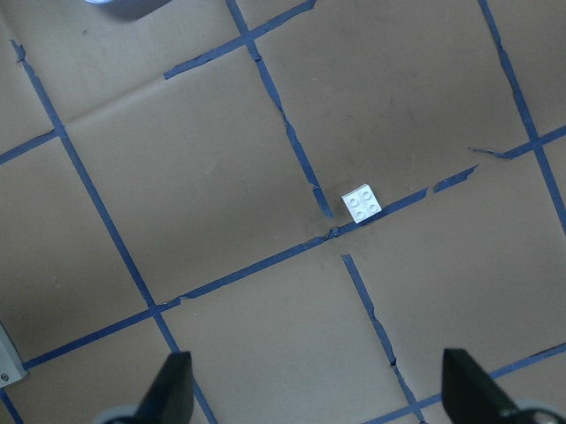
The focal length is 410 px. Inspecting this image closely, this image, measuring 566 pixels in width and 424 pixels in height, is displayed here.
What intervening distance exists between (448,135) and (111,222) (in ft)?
1.299

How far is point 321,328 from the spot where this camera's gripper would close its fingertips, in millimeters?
341

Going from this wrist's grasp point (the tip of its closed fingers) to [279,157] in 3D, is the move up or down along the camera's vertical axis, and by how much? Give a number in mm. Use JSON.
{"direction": "up", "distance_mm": 119}

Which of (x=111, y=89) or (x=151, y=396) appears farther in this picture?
(x=111, y=89)

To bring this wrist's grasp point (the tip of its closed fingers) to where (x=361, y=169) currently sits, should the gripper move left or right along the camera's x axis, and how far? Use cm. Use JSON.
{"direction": "right", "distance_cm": 7.4}

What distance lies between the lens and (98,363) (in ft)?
1.684

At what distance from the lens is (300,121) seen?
456mm

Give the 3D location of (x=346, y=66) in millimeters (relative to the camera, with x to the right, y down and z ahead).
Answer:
(66, -157, 445)

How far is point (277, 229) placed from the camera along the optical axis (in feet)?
1.559

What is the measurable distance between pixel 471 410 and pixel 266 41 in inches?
16.21

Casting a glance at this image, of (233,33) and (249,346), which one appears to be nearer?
(233,33)

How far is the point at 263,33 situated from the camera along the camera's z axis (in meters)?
0.444

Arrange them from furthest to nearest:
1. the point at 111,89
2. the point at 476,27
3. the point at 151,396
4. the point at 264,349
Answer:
the point at 264,349, the point at 111,89, the point at 476,27, the point at 151,396

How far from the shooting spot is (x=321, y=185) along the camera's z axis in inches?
18.31

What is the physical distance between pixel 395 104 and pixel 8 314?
528 millimetres

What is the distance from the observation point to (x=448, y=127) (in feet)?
1.470

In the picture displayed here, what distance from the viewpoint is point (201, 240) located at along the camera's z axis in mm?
482

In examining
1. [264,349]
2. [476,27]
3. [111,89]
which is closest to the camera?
[476,27]

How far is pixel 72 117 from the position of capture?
469 mm

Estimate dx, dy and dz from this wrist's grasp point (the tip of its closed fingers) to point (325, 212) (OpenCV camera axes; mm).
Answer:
(34, -57, 309)

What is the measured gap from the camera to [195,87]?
17.97 inches

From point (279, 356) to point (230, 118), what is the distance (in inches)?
11.31

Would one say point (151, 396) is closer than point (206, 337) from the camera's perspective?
Yes

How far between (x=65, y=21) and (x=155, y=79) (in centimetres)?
11.7

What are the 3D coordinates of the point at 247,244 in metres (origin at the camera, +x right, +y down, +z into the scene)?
(-0.044, 0.038, 0.480)

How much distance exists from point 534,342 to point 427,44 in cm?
36.2

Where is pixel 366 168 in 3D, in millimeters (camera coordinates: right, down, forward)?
(91, -49, 459)
